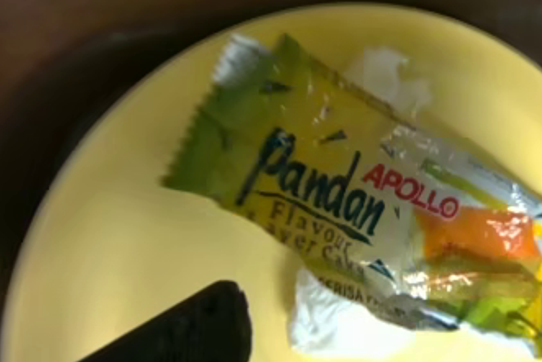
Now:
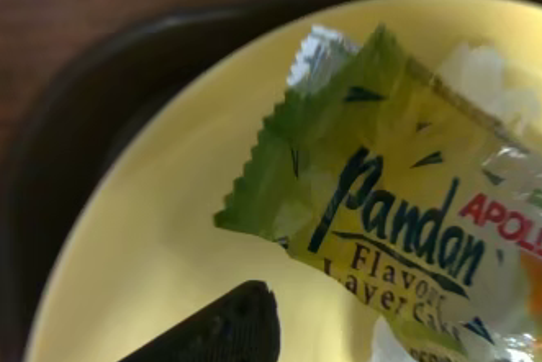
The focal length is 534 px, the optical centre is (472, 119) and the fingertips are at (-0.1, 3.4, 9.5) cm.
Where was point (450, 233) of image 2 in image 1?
[354, 194]
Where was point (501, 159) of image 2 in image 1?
[395, 136]
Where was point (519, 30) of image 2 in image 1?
[413, 33]
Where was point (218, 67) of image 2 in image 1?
[159, 71]
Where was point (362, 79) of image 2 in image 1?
[273, 75]
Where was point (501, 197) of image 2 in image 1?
[397, 166]
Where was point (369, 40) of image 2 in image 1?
[276, 44]
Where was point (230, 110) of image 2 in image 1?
[169, 103]
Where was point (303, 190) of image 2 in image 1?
[230, 160]
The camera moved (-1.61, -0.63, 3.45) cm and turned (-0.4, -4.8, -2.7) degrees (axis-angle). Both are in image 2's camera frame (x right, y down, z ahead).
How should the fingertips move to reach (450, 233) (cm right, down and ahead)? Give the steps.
Same point in image 1: (354, 194)
Lens distortion: small
Corrected for the turn = (354, 194) rotated by (0.4, 4.8, 2.7) degrees = (397, 185)
Parallax in x = 397 − 450 = -53 px
Pixels from centre = 397 − 472 = -75 px
Depth = (focal length × move right − pixels from centre × move ahead) / parallax = (534 × (-1.61) − (-75) × 3.45) / (-53) = (-859.74 − (-258.75)) / (-53) = -600.99 / (-53) = 11.3 cm
Right of the camera = (x − centre x) × depth / focal length = (450 − 472) × 11.3 / 534 = -0.5 cm
Down from the camera = (y − centre y) × depth / focal length = (233 − 119) × 11.3 / 534 = 2.4 cm
From the fingertips = (right, down, depth) − fingertips = (-0.5, 2.4, 11.3) − (-0.1, 3.4, 9.5) = (-0.4, -1.0, 1.8) cm
Between the fingers? no
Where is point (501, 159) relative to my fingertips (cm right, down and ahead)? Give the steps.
Same point in image 1: (395, 136)
Lens distortion: small
Corrected for the turn = (395, 136) rotated by (0.4, 4.8, 2.7) degrees = (440, 130)
Parallax in x = 440 − 501 = -61 px
Pixels from centre = 440 − 472 = -32 px
Depth = (focal length × move right − pixels from centre × move ahead) / parallax = (534 × (-1.61) − (-32) × 3.45) / (-61) = (-859.74 − (-110.4)) / (-61) = -749.34 / (-61) = 12.3 cm
Right of the camera = (x − centre x) × depth / focal length = (501 − 472) × 12.3 / 534 = 0.7 cm
Down from the camera = (y − centre y) × depth / focal length = (159 − 119) × 12.3 / 534 = 0.9 cm
From the fingertips = (right, down, depth) − fingertips = (0.7, 0.9, 12.3) − (-0.1, 3.4, 9.5) = (0.8, -2.5, 2.8) cm
Between the fingers? no
